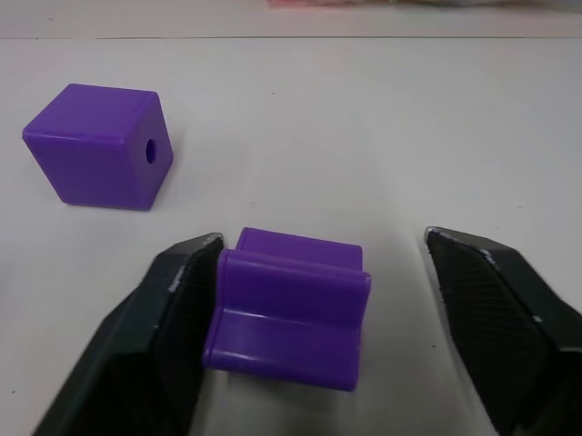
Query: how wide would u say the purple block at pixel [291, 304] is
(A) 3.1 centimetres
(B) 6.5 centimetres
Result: (A) 3.1 centimetres
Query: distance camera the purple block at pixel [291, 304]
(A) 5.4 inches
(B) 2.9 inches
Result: (B) 2.9 inches
